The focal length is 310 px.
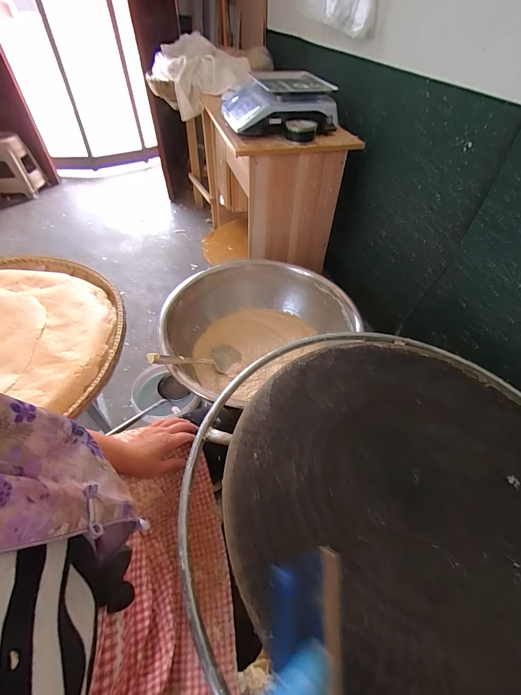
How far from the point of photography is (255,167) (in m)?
1.03

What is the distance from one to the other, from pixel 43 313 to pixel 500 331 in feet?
4.36

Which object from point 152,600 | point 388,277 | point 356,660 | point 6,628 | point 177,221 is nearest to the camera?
point 6,628

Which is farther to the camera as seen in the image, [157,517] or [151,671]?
[157,517]

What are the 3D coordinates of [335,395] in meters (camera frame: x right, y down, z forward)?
(0.141, 0.091, 0.578)

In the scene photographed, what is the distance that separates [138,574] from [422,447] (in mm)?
476

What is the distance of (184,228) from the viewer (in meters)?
2.15

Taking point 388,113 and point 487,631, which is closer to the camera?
point 487,631

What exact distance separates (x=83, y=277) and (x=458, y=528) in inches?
47.11

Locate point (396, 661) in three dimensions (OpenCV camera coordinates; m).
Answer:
(0.153, 0.353, 0.345)

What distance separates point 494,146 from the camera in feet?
2.39

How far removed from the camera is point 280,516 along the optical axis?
17.33 inches

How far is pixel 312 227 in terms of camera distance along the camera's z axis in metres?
1.26

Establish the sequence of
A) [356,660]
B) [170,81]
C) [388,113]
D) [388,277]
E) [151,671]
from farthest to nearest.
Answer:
[170,81] > [388,277] > [388,113] > [151,671] > [356,660]

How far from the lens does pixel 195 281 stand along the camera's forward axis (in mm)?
1060

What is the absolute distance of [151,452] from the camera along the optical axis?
0.52m

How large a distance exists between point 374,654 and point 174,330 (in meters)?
0.86

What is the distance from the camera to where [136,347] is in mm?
1422

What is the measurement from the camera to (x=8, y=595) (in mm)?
204

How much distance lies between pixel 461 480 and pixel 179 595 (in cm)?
49.7

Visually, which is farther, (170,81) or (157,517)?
(170,81)

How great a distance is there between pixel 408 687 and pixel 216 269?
1.07 m

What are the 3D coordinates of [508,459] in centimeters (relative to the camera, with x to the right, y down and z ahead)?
(40.2, 18.1, 49.7)
